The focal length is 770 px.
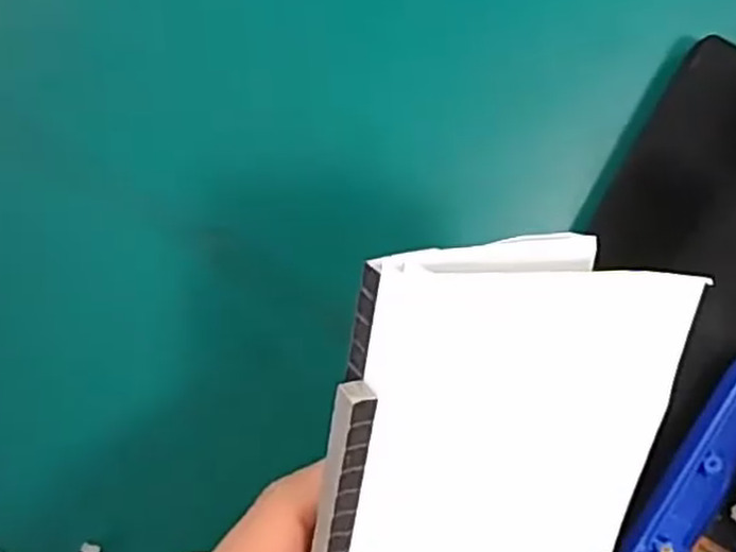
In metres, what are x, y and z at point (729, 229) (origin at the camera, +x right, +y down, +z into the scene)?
(0.099, -0.015, 0.219)

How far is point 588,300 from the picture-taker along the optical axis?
0.177 meters

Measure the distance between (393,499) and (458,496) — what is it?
0.017m

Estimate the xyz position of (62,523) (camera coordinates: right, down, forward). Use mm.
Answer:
(-97, 75, 250)

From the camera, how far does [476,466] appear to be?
191 millimetres

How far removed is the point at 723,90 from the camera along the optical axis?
0.250 metres

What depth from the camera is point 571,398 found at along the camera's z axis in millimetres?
190

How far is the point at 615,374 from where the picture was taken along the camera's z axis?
187mm

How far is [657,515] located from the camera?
22.6 cm

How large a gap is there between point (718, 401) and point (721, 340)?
1.7 centimetres

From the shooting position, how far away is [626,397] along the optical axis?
0.190 metres

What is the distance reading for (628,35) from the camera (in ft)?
0.878

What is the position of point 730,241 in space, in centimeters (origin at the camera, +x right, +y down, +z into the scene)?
(9.9, -1.2, 21.9)

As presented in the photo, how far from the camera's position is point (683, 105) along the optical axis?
251 millimetres
